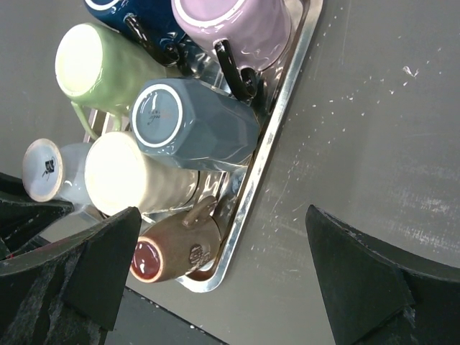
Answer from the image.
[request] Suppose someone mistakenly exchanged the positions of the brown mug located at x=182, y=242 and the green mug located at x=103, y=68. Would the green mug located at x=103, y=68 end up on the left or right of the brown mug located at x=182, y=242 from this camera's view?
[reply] right
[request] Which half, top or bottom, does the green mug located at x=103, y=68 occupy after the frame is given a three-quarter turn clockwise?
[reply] bottom
